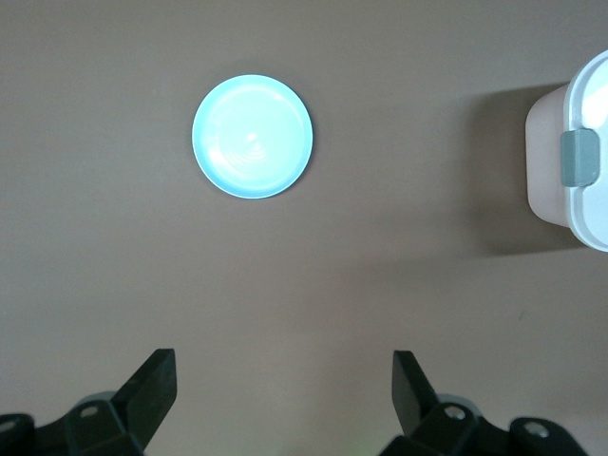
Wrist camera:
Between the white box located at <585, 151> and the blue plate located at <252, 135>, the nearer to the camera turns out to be the white box.
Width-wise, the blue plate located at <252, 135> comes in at 18.6 cm.
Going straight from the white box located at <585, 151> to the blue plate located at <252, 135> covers 43.8 cm.
